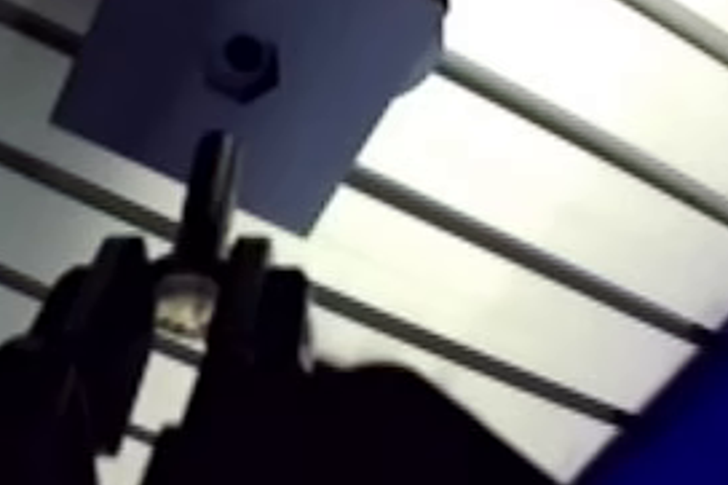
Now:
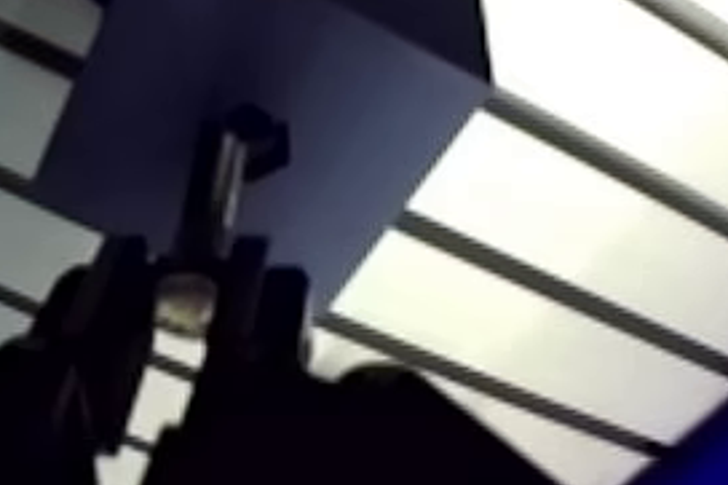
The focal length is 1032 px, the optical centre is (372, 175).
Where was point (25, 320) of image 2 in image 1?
[28, 312]
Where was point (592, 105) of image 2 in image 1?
[540, 69]
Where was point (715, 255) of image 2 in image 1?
[662, 214]
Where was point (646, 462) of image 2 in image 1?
[613, 431]
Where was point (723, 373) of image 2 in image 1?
[680, 336]
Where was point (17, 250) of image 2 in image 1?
[23, 230]
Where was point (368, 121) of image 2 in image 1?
[344, 44]
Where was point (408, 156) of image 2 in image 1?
[379, 76]
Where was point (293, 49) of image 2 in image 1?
out of view
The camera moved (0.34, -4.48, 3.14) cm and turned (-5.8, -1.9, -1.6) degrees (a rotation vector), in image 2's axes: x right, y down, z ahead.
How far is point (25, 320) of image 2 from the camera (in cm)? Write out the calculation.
In image 1: (28, 312)
Lens distortion: too large to triangulate
Depth ≈ 34.6 cm
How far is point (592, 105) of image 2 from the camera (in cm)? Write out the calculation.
In image 1: (540, 69)
Lens distortion: small
With the camera's turn undone = (540, 69) rotated by (5.8, 1.9, 1.6) degrees = (583, -34)
Parallax in y = -34 - 105 = -139 px
Pixels from centre = -34 - 175 = -209 px
Depth = (focal length * move down - pixels from centre * move ahead) / parallax = (1032 * (-4.48) - (-209) * 3.14) / (-139) = (-4623.36 - (-656.26)) / (-139) = -3967.1 / (-139) = 28.5 cm
